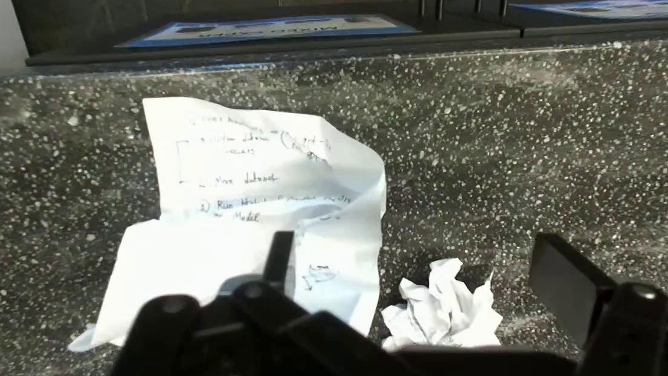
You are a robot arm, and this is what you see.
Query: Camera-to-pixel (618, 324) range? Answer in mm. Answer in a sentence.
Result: The z-distance from the camera to pixel (618, 324) is 96 mm.
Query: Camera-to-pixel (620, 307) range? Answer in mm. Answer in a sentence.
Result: The z-distance from the camera to pixel (620, 307) is 107 mm.
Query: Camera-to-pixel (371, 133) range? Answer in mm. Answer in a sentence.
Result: The z-distance from the camera to pixel (371, 133) is 258 mm.
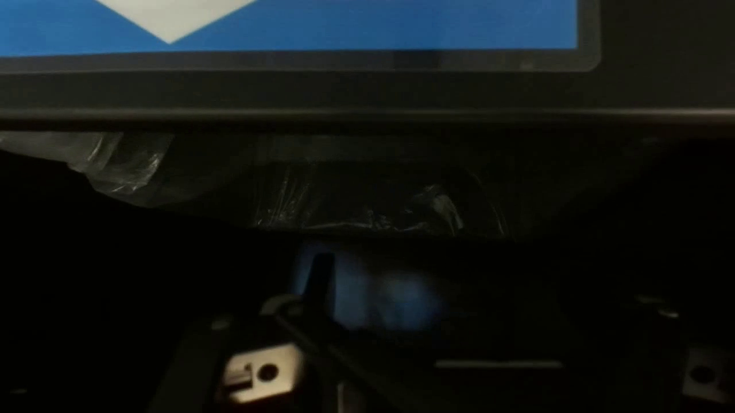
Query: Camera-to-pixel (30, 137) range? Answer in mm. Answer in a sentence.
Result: The z-distance from the camera to pixel (30, 137) is 249 mm.
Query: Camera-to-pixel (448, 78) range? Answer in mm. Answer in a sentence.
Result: The z-distance from the camera to pixel (448, 78) is 137 mm.
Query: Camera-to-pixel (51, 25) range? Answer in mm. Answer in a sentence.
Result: The z-distance from the camera to pixel (51, 25) is 167 mm.
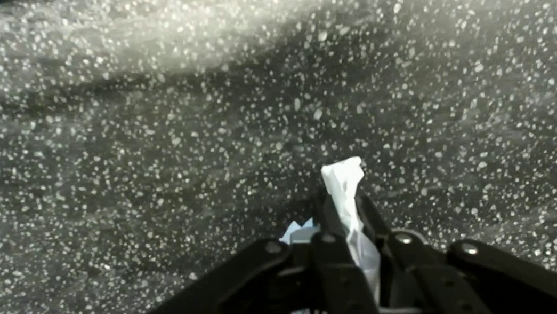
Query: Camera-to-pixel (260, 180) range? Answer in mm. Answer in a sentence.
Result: The z-distance from the camera to pixel (260, 180) is 181 mm.
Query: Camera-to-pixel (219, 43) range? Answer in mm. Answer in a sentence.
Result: The z-distance from the camera to pixel (219, 43) is 165 mm.
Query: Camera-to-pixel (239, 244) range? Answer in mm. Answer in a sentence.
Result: The z-distance from the camera to pixel (239, 244) is 190 mm.
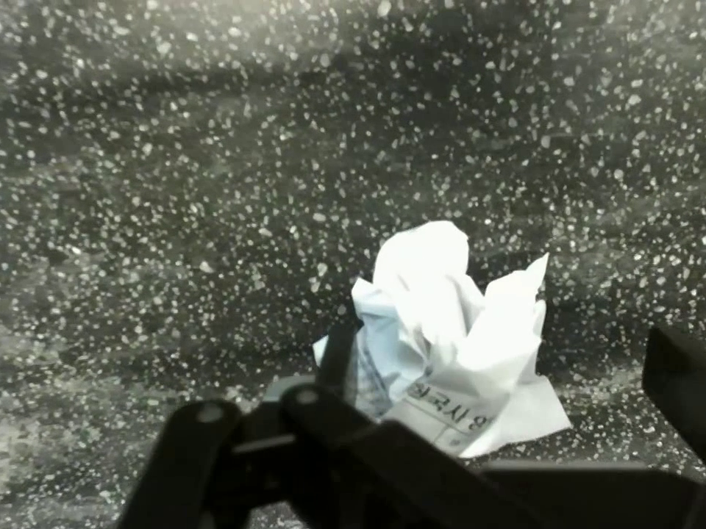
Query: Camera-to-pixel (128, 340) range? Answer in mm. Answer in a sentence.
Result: The z-distance from the camera to pixel (128, 340) is 206 mm.
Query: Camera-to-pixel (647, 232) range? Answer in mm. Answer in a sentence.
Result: The z-distance from the camera to pixel (647, 232) is 171 mm.
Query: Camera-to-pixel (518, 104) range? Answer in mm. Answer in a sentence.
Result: The z-distance from the camera to pixel (518, 104) is 158 mm.
